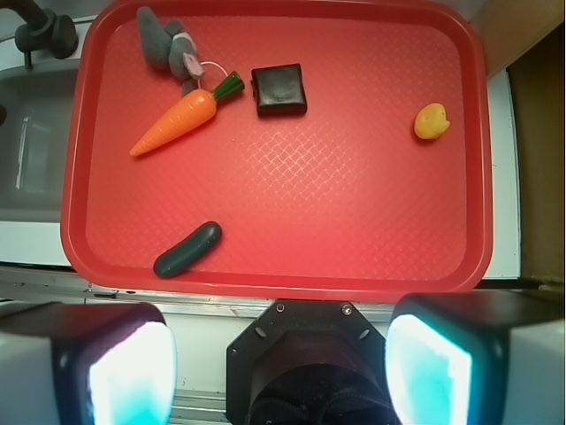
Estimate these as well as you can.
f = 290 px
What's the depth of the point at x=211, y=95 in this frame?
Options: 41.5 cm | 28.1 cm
28.1 cm

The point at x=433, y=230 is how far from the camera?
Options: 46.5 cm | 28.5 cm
28.5 cm

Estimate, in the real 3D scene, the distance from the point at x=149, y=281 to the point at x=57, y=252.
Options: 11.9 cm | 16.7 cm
11.9 cm

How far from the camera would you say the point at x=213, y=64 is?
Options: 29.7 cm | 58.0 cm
29.7 cm

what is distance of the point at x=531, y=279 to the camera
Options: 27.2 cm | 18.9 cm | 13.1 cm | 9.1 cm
27.2 cm

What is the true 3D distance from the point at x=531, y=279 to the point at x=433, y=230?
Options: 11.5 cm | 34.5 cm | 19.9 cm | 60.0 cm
11.5 cm

